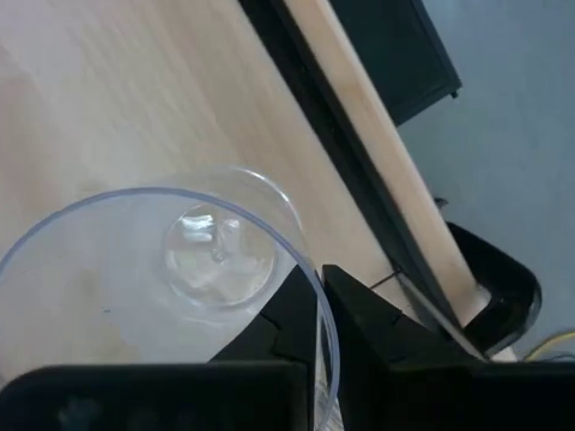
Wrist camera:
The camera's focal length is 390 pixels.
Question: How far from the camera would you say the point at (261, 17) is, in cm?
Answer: The depth is 17.5 cm.

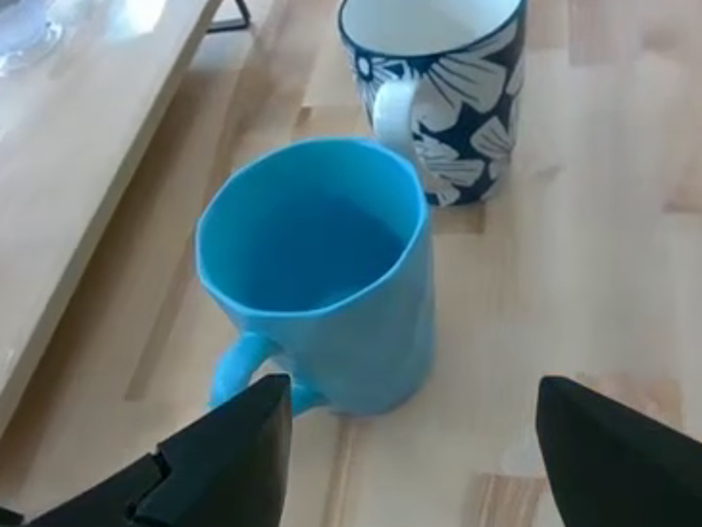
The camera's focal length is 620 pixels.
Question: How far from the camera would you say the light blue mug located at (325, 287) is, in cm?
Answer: The depth is 30.8 cm.

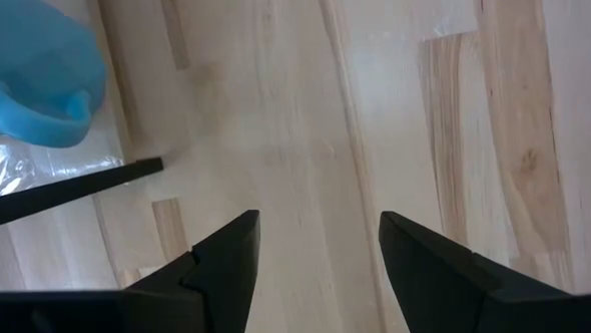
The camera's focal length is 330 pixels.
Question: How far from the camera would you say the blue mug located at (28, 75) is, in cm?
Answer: The depth is 14.4 cm.

